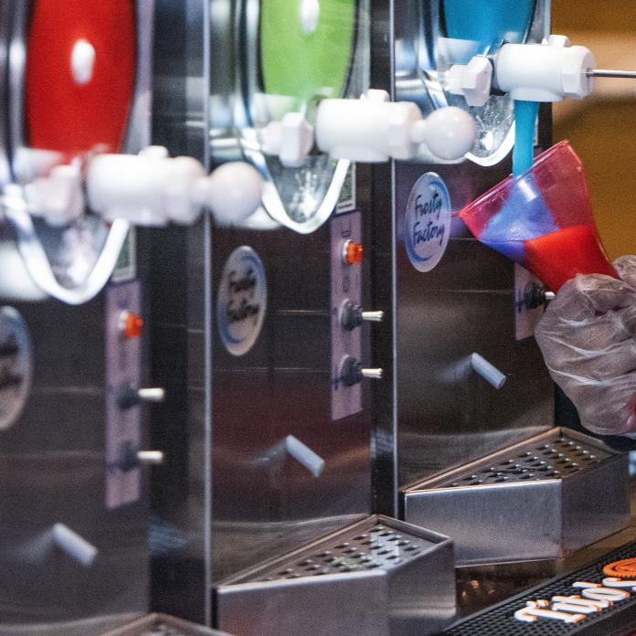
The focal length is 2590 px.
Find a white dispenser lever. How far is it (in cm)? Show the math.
Position in the image: (145, 189)
Opposite edges: (25, 191), (259, 189)
Apparent size = sqrt((259 - 25)^2 + (191 - 189)^2) = 234 px
True size ≈ 15.6 cm
Depth = focal length * true size / apparent size = 2590 * 15.6 / 234 = 172.7 cm
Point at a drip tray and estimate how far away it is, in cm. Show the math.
Position in the image: (527, 500)
Opposite edges: (407, 517), (626, 484)
Apparent size = sqrt((626 - 407)^2 + (517 - 484)^2) = 221 px
True size ≈ 18.3 cm
Depth = focal length * true size / apparent size = 2590 * 18.3 / 221 = 214.5 cm
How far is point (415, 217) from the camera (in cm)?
205.9
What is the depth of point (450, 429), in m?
2.13
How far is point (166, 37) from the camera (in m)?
1.81
